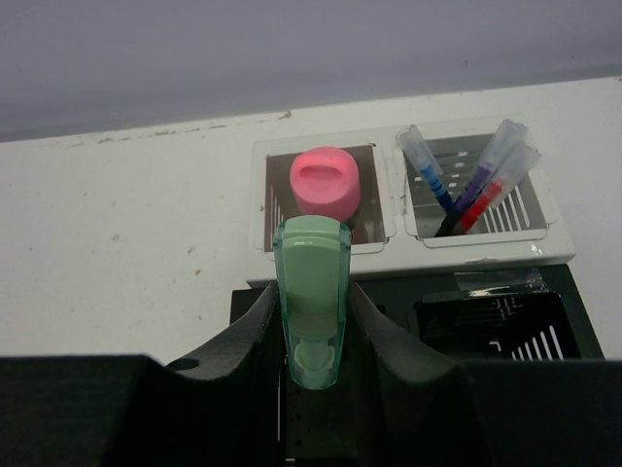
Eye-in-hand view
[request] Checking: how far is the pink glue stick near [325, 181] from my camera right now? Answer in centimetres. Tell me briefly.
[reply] The distance between the lens and the pink glue stick near [325, 181] is 22.3 cm.
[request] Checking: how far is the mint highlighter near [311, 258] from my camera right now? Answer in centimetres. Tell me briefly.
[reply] The distance between the lens and the mint highlighter near [311, 258] is 12.0 cm.
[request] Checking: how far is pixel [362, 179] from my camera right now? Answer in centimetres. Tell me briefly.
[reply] The distance between the lens and pixel [362, 179] is 25.7 cm.
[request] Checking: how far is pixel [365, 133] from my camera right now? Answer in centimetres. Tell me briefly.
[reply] The distance between the lens and pixel [365, 133] is 26.5 cm.
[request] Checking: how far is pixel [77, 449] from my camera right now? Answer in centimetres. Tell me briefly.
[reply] The distance between the lens and pixel [77, 449] is 3.0 cm.
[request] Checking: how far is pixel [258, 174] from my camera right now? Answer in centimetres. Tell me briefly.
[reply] The distance between the lens and pixel [258, 174] is 25.9 cm.
